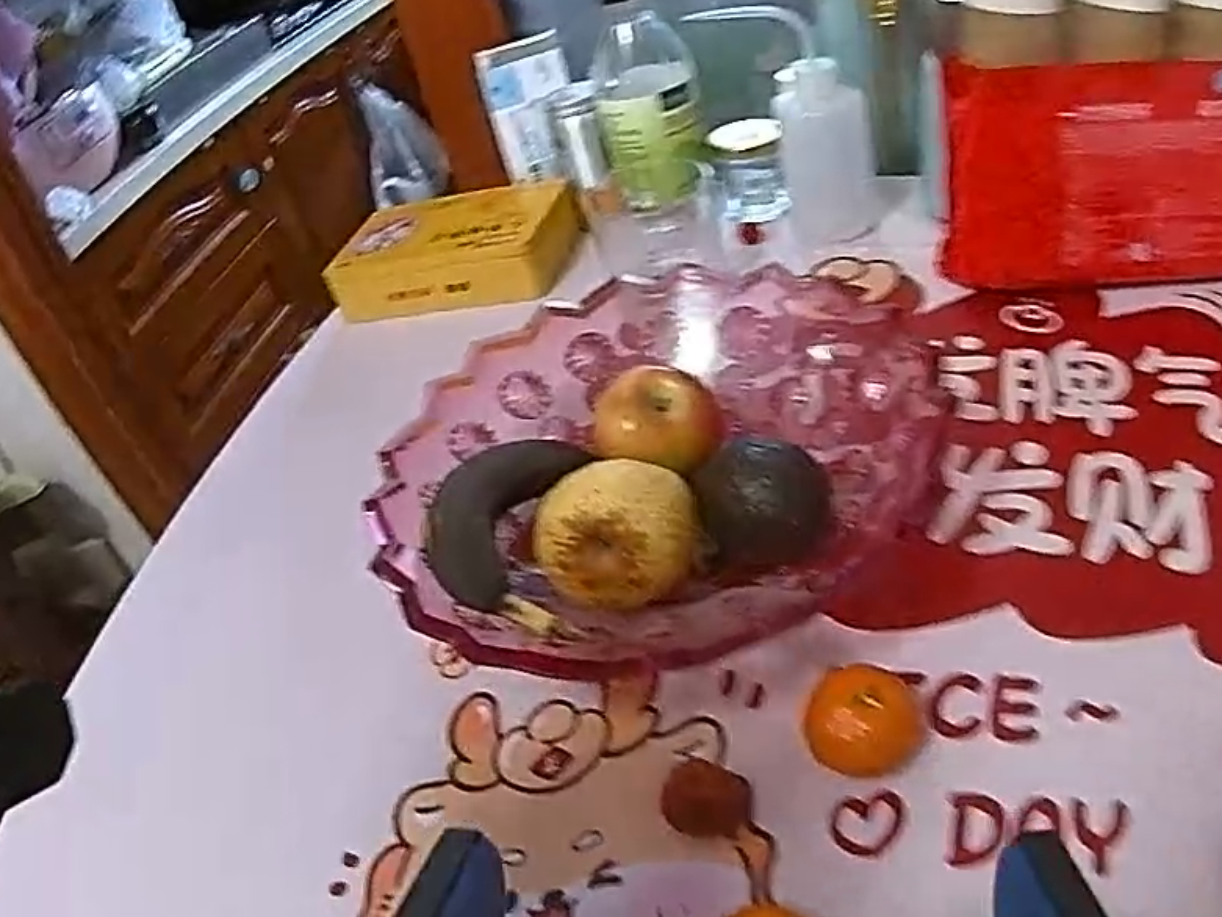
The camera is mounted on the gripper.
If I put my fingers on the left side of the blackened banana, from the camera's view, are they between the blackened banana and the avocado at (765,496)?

no

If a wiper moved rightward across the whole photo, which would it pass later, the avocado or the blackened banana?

the avocado

